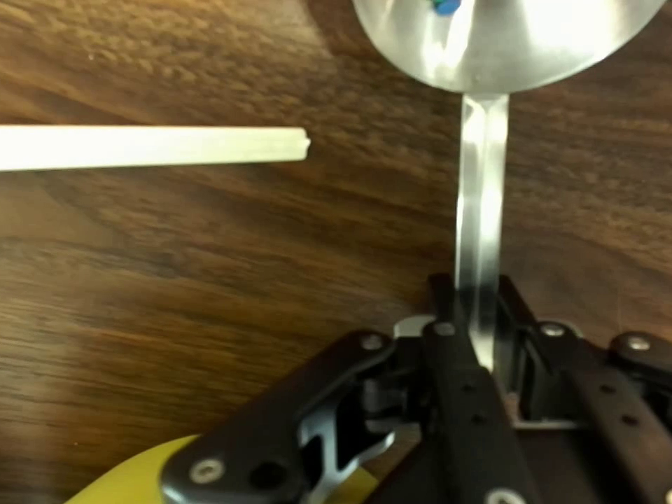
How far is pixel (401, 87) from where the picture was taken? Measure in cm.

approx. 15.0 centimeters

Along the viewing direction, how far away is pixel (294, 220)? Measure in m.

approx. 0.159 meters

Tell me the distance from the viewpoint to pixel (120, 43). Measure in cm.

approx. 13.7 centimeters

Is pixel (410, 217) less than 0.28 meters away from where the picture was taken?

yes

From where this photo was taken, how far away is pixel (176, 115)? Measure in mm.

approx. 145 millimeters

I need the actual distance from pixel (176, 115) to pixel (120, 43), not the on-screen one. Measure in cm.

approx. 2.2 centimeters

